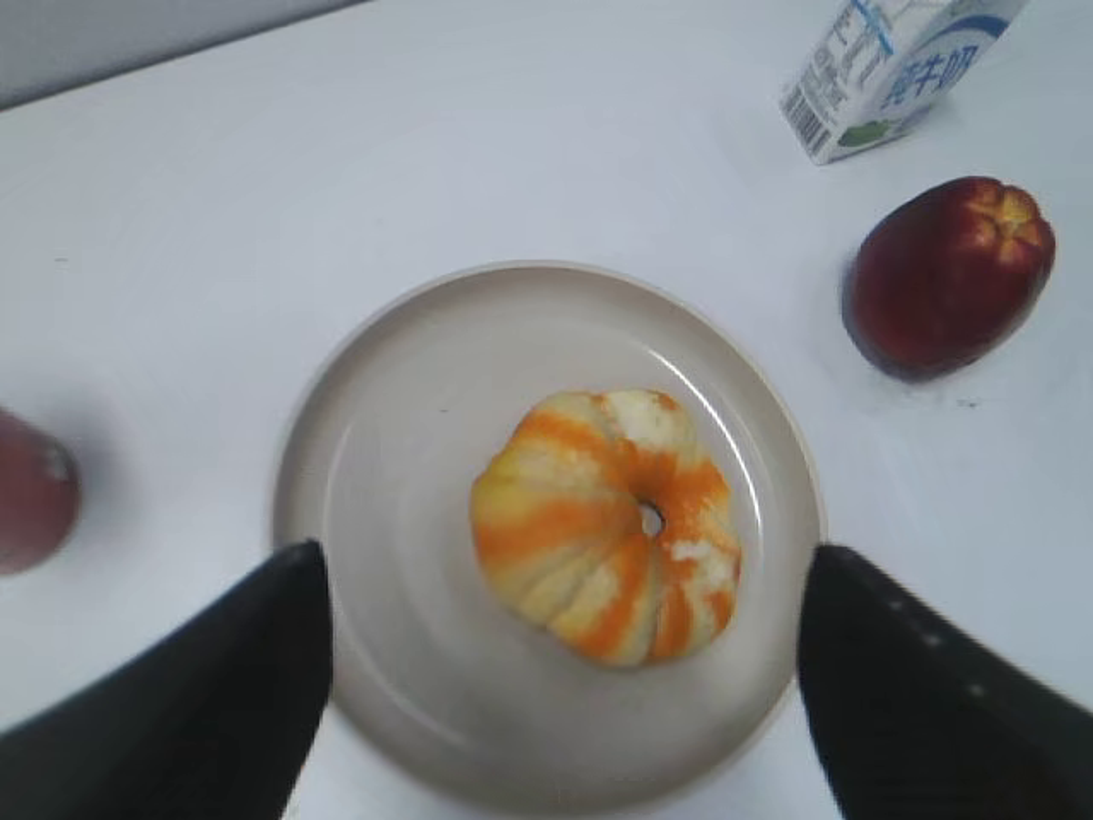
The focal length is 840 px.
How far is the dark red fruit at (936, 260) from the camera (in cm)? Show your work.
Physical span ≈ 7.2 cm
Edge pixels: (897, 208), (998, 342)
Span in the image = √((998 − 897)² + (342 − 208)²) = 168 px
Depth = focal length × physical span ÷ span in the image = 840 × 7.2 ÷ 168 = 36.0 cm
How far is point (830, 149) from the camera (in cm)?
44.2
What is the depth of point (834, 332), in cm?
42.0
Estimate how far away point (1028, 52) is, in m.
0.497
